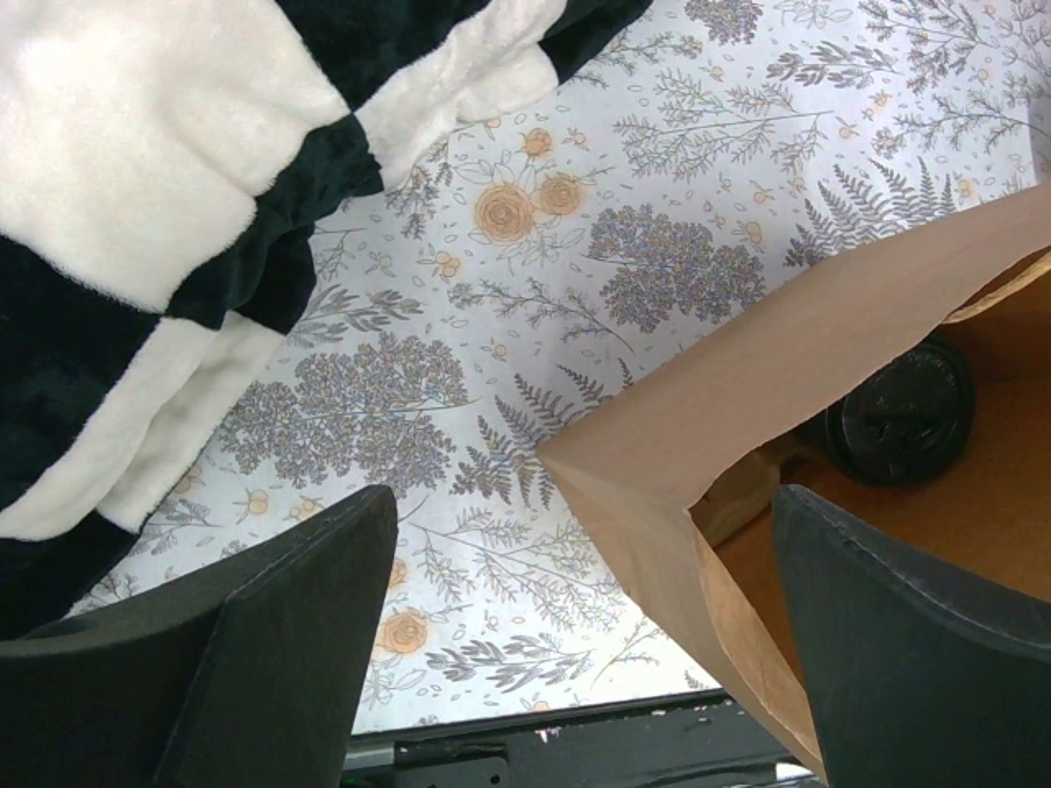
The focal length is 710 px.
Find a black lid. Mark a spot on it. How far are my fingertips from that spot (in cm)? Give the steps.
Where the fingertips would meet: at (587, 490), depth ≈ 14.9 cm
Black lid: at (900, 419), depth ≈ 37.1 cm
Forward = object depth - fingertip depth = 37.1 - 14.9 = 22.2 cm
Right of the fingertips ≈ 16.2 cm
Down from the fingertips ≈ -0.9 cm
Straight-line distance = √(forward² + right² + down²) = √(22.2² + 16.2² + (-0.9)²) = 27.5 cm
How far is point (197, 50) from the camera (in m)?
0.28
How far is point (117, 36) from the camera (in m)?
0.27
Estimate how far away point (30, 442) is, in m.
0.33
